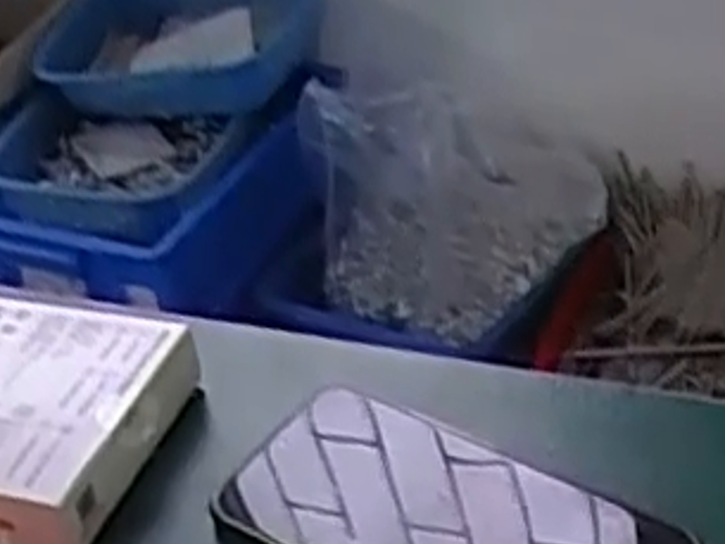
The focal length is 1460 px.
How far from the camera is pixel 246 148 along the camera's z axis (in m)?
1.441

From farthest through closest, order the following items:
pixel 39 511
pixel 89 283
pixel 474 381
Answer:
pixel 89 283 > pixel 474 381 > pixel 39 511

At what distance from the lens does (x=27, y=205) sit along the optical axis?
1.385 metres

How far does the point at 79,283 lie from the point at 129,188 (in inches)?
4.31

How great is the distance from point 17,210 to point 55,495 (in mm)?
933

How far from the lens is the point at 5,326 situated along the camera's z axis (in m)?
0.563

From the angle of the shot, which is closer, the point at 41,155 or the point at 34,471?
the point at 34,471

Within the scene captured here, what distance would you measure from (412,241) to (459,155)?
0.155 m

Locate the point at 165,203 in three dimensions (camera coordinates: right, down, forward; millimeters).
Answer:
(-189, -66, 1411)

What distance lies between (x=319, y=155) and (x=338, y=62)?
0.392 feet

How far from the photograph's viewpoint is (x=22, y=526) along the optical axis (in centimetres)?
49.6

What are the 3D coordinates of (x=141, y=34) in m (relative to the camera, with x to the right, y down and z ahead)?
(-0.224, -0.242, 1.505)

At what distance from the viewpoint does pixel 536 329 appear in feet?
4.679

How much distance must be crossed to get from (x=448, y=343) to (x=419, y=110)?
252 millimetres

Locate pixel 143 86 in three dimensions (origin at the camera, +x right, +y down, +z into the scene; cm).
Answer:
(-21.3, -18.1, 144.5)

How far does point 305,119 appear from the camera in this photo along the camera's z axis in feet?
4.550

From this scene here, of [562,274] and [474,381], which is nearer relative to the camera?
[474,381]

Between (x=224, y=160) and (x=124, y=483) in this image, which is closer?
(x=124, y=483)

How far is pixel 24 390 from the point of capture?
0.528 meters

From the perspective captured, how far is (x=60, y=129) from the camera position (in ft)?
4.874

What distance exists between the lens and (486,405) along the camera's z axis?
52.9cm

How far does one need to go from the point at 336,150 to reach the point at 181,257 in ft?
0.584

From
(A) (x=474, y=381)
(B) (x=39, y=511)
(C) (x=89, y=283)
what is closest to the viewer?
(B) (x=39, y=511)
